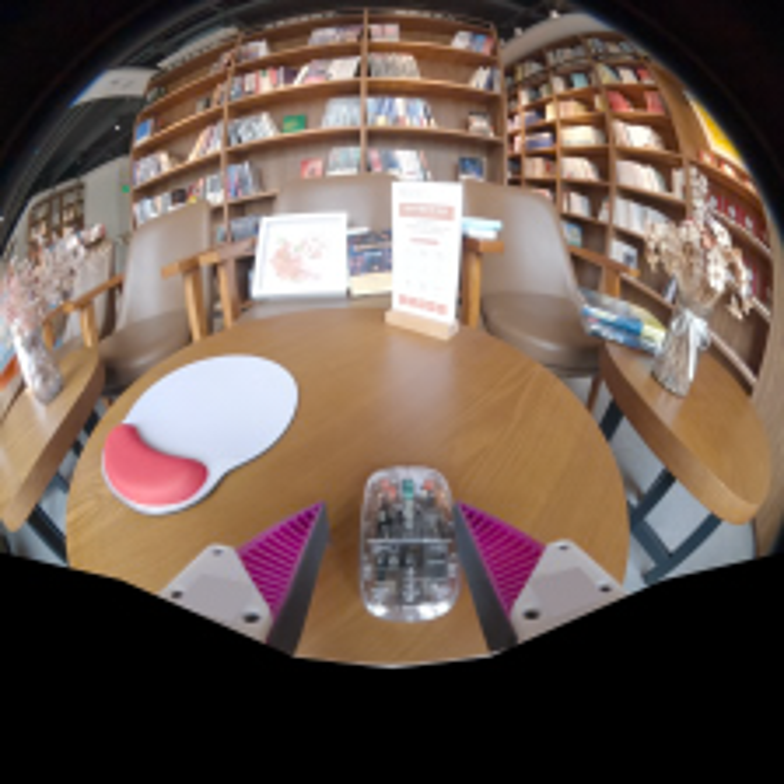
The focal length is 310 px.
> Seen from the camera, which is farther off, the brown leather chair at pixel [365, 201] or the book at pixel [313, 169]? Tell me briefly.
That would be the book.
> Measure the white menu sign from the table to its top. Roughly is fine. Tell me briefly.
It's 209 mm tall.
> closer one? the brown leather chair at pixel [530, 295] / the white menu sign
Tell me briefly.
The nearer one is the white menu sign.
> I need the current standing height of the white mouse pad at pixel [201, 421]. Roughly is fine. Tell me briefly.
It stands 20 mm high.
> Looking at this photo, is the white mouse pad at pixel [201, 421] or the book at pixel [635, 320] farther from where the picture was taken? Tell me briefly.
The book is more distant.
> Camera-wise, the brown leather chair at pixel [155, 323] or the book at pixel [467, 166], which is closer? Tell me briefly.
The brown leather chair is in front.
